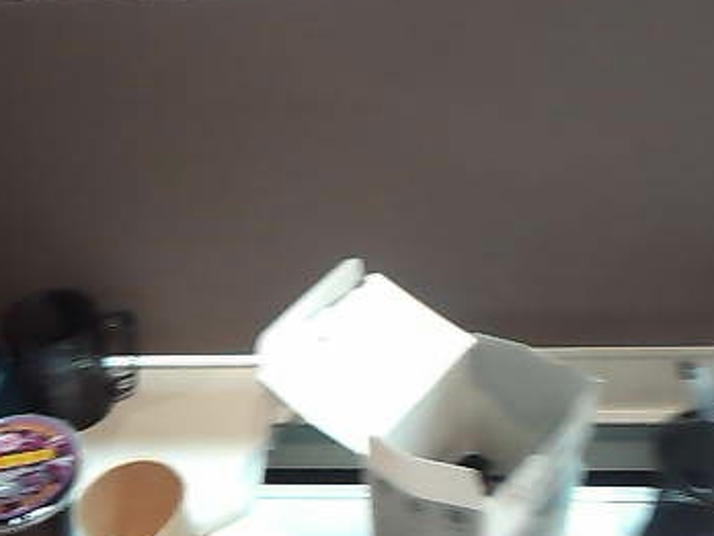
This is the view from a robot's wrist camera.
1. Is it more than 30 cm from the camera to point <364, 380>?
Yes
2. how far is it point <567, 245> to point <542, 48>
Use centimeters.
16.1
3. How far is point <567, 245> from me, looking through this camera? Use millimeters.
729
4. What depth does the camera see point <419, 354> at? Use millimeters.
577
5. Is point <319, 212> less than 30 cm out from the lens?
No
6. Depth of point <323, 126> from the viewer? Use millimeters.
680
